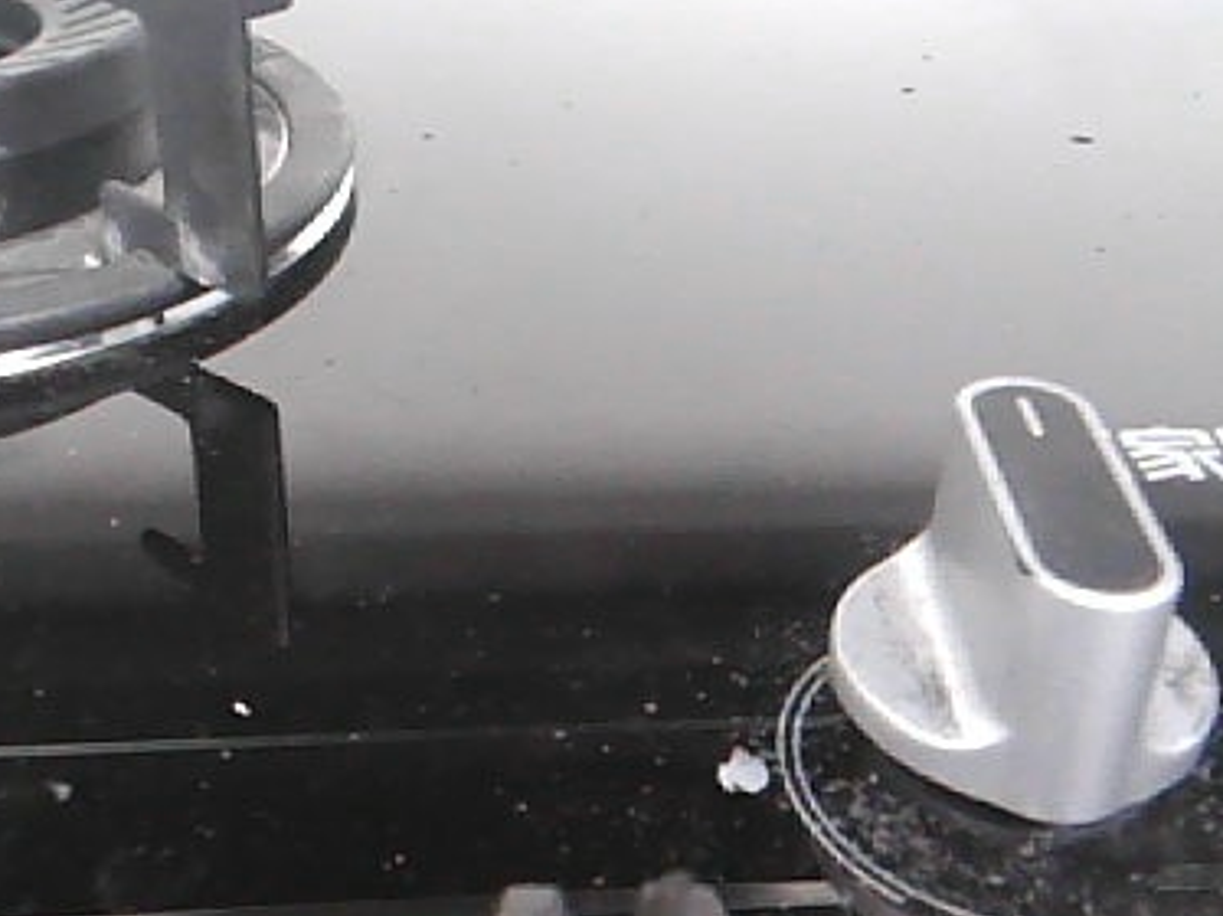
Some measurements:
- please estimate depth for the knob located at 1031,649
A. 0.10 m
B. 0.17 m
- B. 0.17 m
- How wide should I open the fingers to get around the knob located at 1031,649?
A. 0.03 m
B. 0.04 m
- B. 0.04 m
